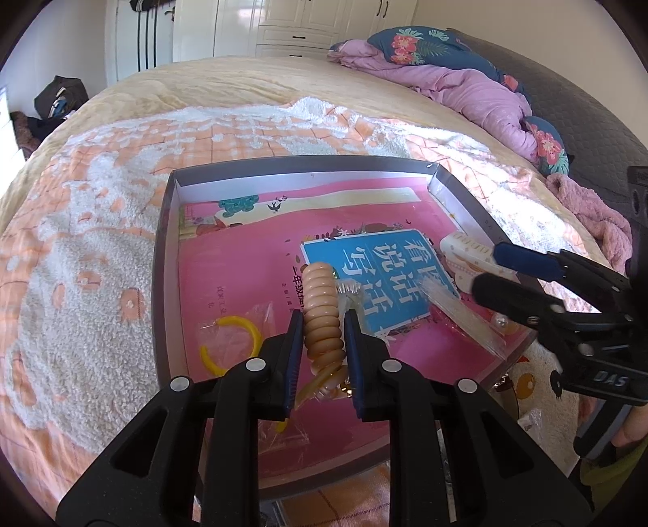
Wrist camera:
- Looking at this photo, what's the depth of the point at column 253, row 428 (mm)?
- 55 millimeters
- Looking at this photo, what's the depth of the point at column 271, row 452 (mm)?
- 99 millimeters
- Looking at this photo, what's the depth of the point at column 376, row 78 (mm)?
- 999 millimeters
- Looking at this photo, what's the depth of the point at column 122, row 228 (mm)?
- 167 millimeters
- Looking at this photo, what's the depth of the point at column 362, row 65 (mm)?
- 1082 millimeters
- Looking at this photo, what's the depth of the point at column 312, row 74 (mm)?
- 744 millimeters
